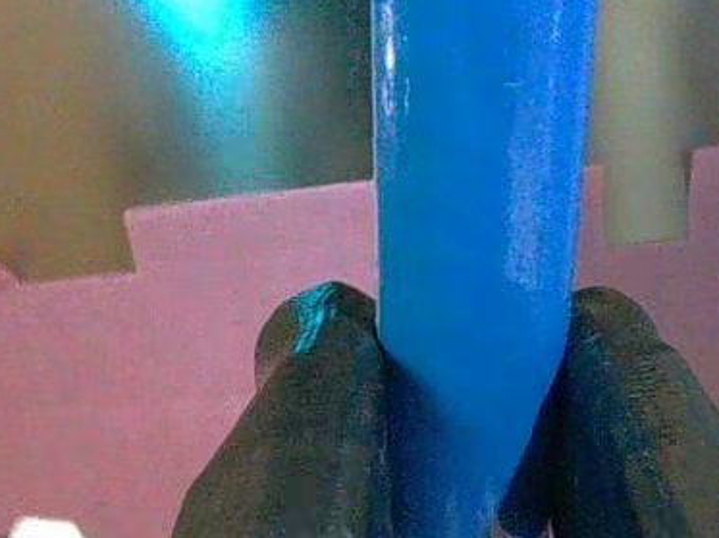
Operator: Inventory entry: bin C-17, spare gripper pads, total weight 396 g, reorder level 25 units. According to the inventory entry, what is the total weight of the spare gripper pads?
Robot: The spare gripper pads have a total weight of 396 g.
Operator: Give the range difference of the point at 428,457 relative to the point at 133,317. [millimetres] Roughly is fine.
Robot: -360 mm
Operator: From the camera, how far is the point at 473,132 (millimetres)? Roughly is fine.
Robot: 70 mm
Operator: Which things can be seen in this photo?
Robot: A smooth blue object, two dark gripper fingers, a pink surface with notched edges, and a blurry background with a bright cyan glow.
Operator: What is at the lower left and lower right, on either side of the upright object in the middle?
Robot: They are the two dark, rounded fingers of a gripper.
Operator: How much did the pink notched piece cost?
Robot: Can't tell from the photo.
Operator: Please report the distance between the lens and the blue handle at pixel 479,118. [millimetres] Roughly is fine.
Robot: 70 mm
